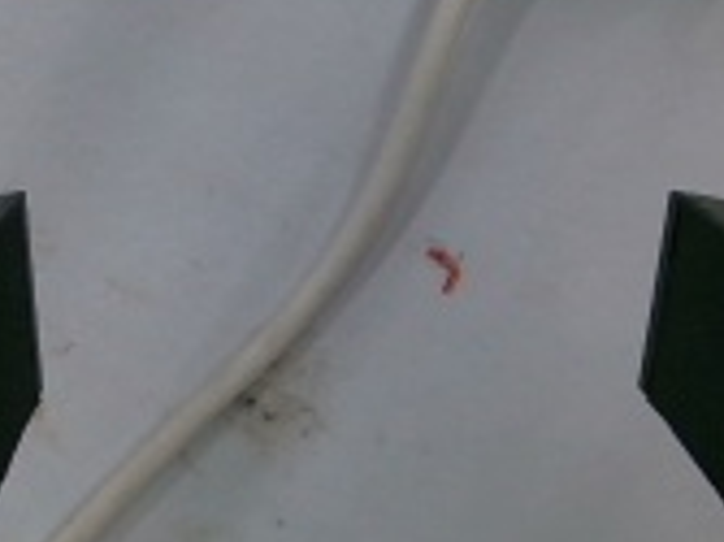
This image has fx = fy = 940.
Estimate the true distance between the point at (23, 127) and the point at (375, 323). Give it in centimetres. 9.6 cm
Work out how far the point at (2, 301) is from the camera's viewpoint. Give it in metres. 0.102 m
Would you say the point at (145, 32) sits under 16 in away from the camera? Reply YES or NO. YES
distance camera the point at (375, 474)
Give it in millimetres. 234 mm
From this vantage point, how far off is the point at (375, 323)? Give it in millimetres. 226 mm
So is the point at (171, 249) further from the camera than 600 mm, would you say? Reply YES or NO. NO
